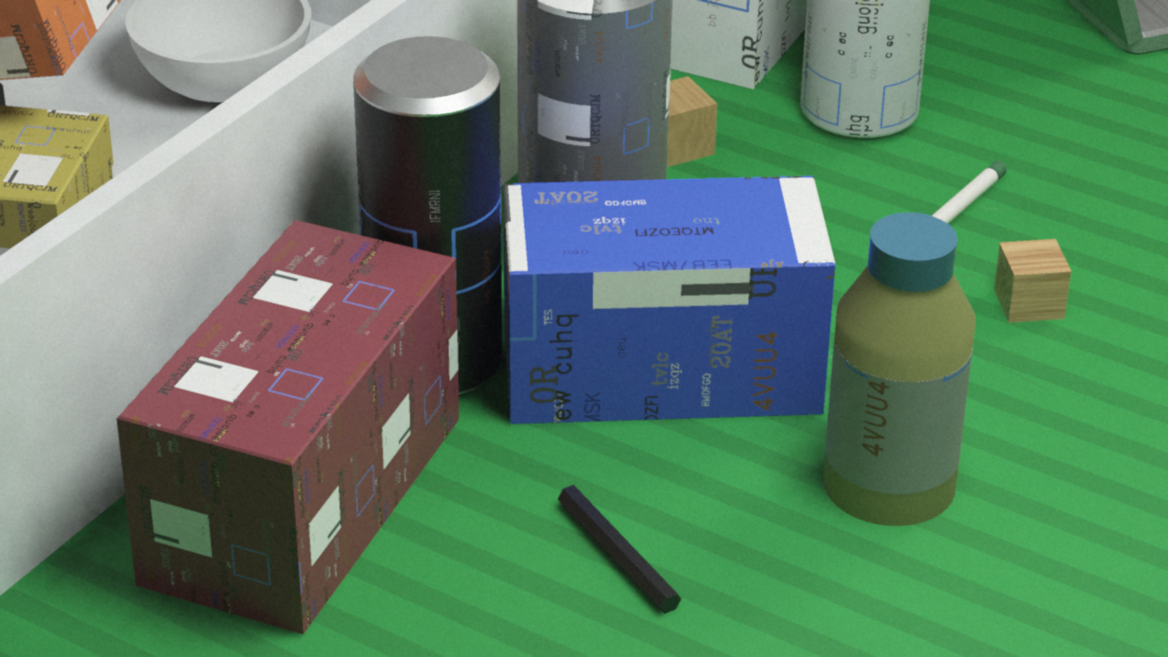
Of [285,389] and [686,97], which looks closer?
[285,389]

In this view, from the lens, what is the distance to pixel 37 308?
894 millimetres

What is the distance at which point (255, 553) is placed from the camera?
2.948 feet

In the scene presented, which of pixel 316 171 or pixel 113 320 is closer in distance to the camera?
pixel 113 320

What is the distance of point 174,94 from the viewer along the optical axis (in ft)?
3.935

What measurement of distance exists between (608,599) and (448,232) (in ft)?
0.488

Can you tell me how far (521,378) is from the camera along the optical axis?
0.997m

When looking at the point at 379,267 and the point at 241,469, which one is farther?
the point at 379,267

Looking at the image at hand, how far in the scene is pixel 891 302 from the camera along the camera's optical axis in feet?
3.012

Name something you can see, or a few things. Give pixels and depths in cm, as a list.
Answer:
- can (437, 175): 95.8 cm

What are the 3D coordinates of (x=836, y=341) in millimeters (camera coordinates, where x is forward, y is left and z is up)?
(942, -89, -5)

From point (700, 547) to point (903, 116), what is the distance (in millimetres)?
298

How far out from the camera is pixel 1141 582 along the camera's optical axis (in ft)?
3.083

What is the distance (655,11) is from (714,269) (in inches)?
4.24

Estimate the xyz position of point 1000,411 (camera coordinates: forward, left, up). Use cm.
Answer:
(101.9, -16.0, -3.2)

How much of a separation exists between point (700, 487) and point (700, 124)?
229 millimetres

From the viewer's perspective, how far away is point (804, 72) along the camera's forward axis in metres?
1.180

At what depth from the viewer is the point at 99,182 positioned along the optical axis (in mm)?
1031
